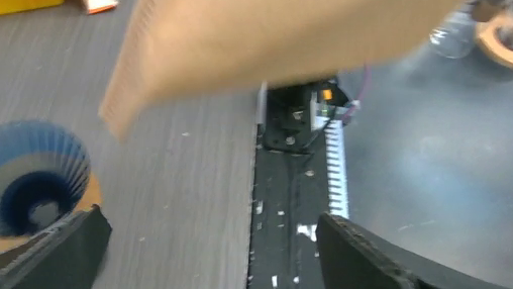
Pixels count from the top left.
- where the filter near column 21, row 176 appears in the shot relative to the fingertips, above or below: above
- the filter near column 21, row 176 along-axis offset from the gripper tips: 13 centimeters
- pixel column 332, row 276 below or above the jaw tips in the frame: below
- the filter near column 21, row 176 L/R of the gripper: left
